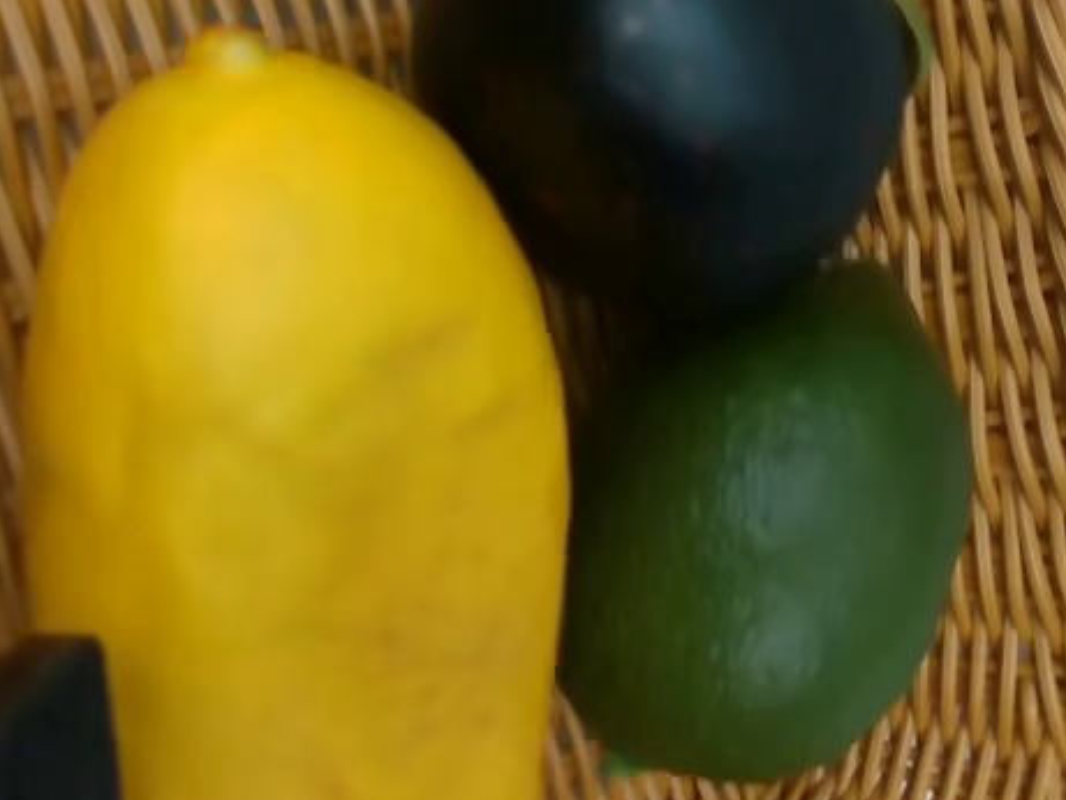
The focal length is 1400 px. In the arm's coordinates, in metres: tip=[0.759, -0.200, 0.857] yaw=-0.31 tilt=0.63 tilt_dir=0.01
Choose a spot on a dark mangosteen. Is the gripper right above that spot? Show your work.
Dark mangosteen: at (660, 33)
Going straight down, the gripper lands at: (422, 587)
Gap right in the image ≈ 0.028 m
Gap up in the image ≈ 0.054 m
Image right, in the arm's axes = (cos(yaw), sin(yaw)) = (cos(-0.31), sin(-0.31)) = (0.952, -0.305)
Image up, in the arm's axes = (-sin(yaw), cos(yaw)) = (0.305, 0.952)
Move = gap right × image right + gap up × image up = 0.028 × (0.952, -0.305) + 0.054 × (0.305, 0.952) = (0.043, 0.043) m
Target = tip + move = (0.759, -0.200) + (0.043, 0.043) = (0.802, -0.157) m
Distance to move = √(0.043² + 0.043²) = 0.061 m
Lined up (within 0.02 m)? 0.061 ≥ 0.02, so no
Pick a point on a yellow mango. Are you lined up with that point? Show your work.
Yellow mango: at (290, 472)
Going straight down, the gripper lands at: (422, 587)
Gap right in the image ≈ -0.014 m
Gap up in the image ≈ 0.014 m
Image right, in the arm's axes = (cos(yaw), sin(yaw)) = (cos(-0.31), sin(-0.31)) = (0.952, -0.305)
Image up, in the arm's axes = (-sin(yaw), cos(yaw)) = (0.305, 0.952)
Move = gap right × image right + gap up × image up = -0.014 × (0.952, -0.305) + 0.014 × (0.305, 0.952) = (-0.009, 0.018) m
Target = tip + move = (0.759, -0.200) + (-0.009, 0.018) = (0.750, -0.182) m
Distance to move = √((-0.009)² + 0.018²) = 0.02012 m
Lined up (within 0.02 m)? 0.02012 ≥ 0.02, so no
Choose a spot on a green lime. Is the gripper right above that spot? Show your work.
Green lime: at (768, 519)
Going straight down, the gripper lands at: (422, 587)
Gap right in the image ≈ 0.053 m
Gap up in the image ≈ -0.004 m
Image right, in the arm's axes = (cos(yaw), sin(yaw)) = (cos(-0.31), sin(-0.31)) = (0.952, -0.305)
Image up, in the arm's axes = (-sin(yaw), cos(yaw)) = (0.305, 0.952)
Move = gap right × image right + gap up × image up = 0.053 × (0.952, -0.305) + (-0.004) × (0.305, 0.952) = (0.049, -0.020) m
Target = tip + move = (0.759, -0.200) + (0.049, -0.020) = (0.808, -0.220) m
Distance to move = √(0.049² + (-0.020)²) = 0.053 m
Lined up (within 0.02 m)? 0.053 ≥ 0.02, so no
